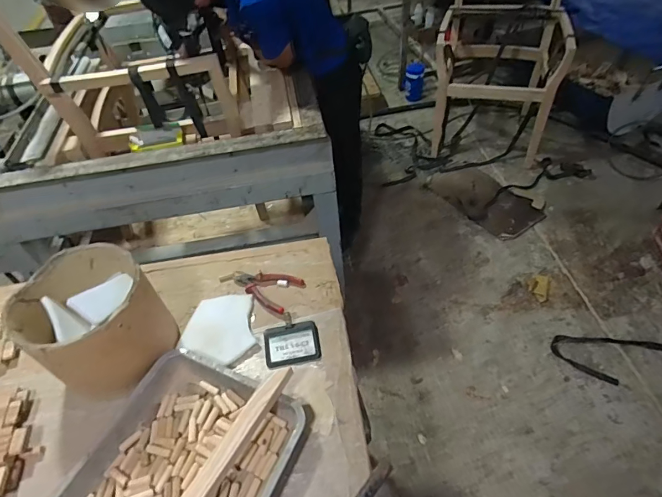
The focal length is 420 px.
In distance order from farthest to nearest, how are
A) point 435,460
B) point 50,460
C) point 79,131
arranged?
point 435,460 → point 79,131 → point 50,460

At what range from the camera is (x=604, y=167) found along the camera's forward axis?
2.241 metres

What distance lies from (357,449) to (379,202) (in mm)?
1540

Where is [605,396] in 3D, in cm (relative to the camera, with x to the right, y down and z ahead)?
(94.2, 50.8, 145.7)

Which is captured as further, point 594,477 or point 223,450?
point 594,477

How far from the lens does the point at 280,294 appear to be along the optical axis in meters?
0.882

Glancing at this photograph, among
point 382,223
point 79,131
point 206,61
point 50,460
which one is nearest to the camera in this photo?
point 50,460

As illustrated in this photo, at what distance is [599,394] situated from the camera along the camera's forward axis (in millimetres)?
1465

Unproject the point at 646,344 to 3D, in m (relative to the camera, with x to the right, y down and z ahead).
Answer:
(1.147, 0.349, 1.542)

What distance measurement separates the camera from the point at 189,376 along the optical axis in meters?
0.770

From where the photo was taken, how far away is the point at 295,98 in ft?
4.233

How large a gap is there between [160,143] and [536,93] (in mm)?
1821

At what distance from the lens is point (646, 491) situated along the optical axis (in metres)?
1.259

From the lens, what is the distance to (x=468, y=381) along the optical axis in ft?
4.979

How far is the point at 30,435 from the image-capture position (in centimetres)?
72.3

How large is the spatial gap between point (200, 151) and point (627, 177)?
2102 millimetres

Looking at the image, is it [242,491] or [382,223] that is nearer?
[242,491]

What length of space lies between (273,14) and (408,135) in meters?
1.461

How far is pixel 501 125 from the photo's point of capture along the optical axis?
2.452 meters

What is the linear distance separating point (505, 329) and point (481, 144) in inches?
44.17

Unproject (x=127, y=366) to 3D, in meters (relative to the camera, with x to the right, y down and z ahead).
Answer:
(-0.352, 0.204, 0.734)

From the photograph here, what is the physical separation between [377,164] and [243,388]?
1800 millimetres
